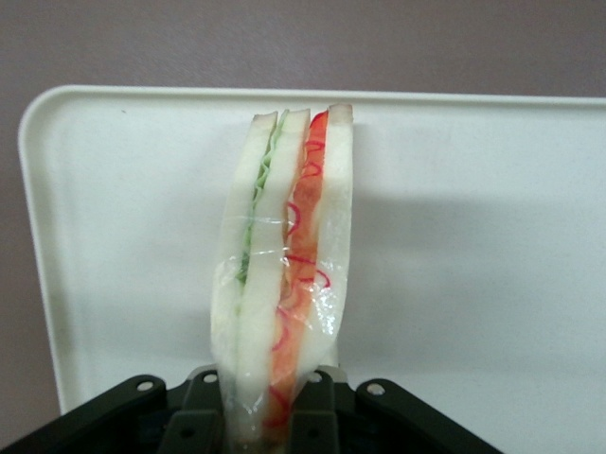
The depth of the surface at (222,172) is 0.21 m.
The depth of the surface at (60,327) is 0.23 m.
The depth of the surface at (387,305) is 0.22 m.
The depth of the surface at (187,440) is 0.08 m.
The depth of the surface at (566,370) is 0.23 m.
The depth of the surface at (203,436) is 0.08 m.
